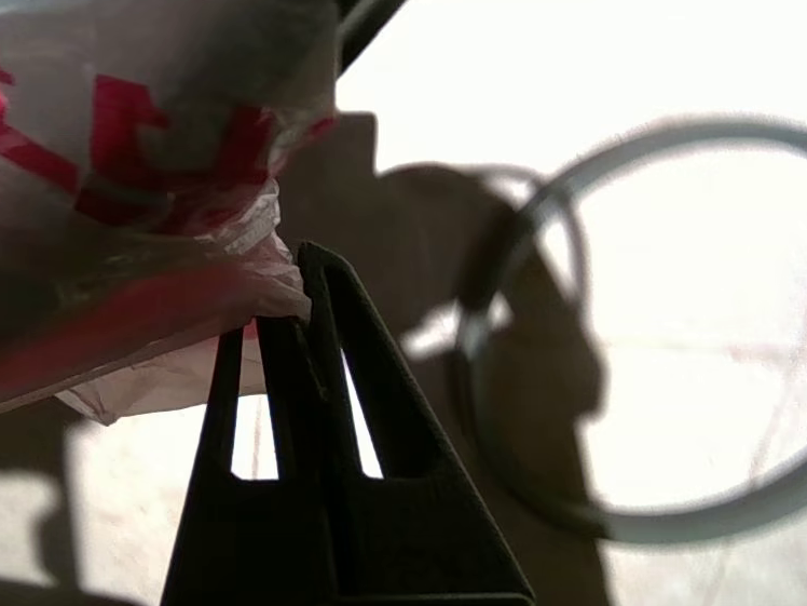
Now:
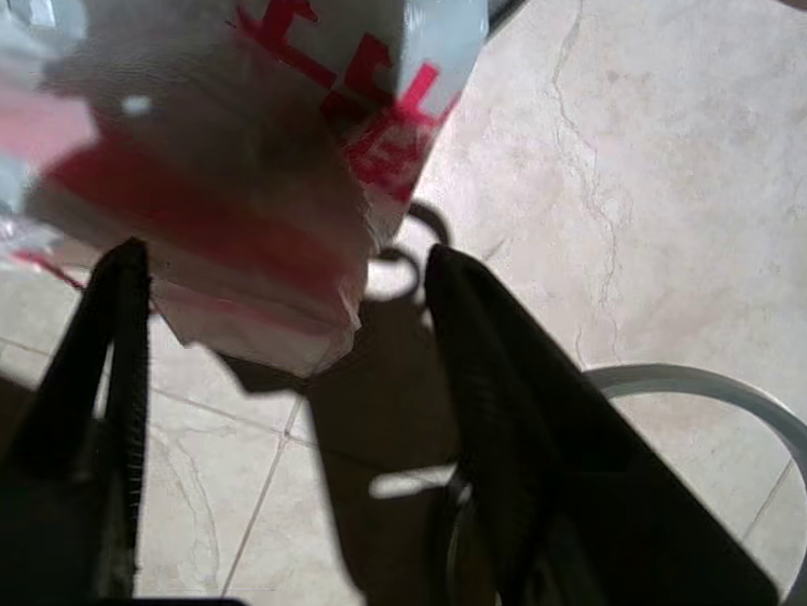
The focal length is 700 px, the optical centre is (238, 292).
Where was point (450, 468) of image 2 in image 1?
[454, 311]
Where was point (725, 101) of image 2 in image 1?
out of view
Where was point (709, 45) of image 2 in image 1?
out of view
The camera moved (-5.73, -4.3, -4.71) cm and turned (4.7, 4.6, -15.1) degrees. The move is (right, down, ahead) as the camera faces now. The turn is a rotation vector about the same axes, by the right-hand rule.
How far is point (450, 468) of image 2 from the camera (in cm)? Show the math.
Same point in image 1: (454, 311)
Lens distortion: small
Corrected for the turn = (454, 311) rotated by (-4.7, -4.6, 15.1) degrees = (376, 415)
Parallax in x = 376 - 450 = -74 px
Pixels from centre = 376 - 238 = 138 px
Depth = (focal length * move right - pixels from centre * move ahead) / parallax = (700 * (-5.73) - 138 * (-4.71)) / (-74) = (-4011 - (-649.98)) / (-74) = -3361.02 / (-74) = 45.4 cm
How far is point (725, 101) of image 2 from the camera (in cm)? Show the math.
Same point in image 1: out of view, so can't triangulate
Depth ≈ 38.6 cm
